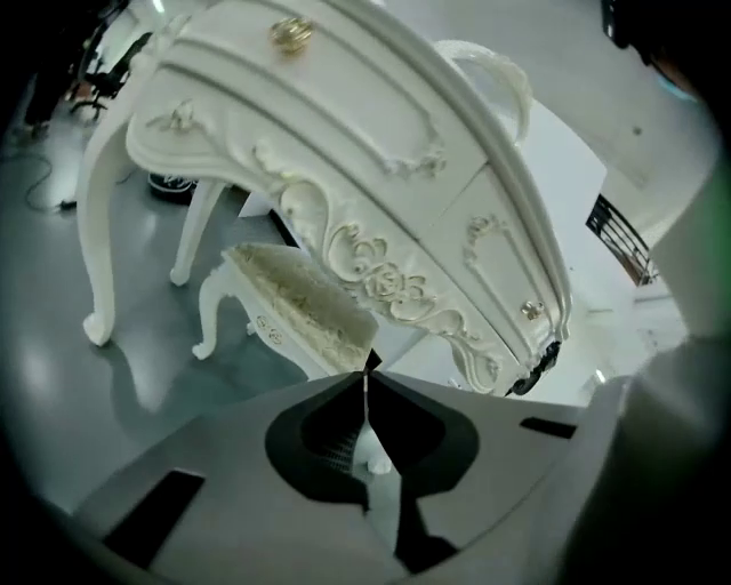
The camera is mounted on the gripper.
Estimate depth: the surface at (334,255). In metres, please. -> 0.151
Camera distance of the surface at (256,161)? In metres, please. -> 0.103
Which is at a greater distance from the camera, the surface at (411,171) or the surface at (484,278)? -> surface at (484,278)
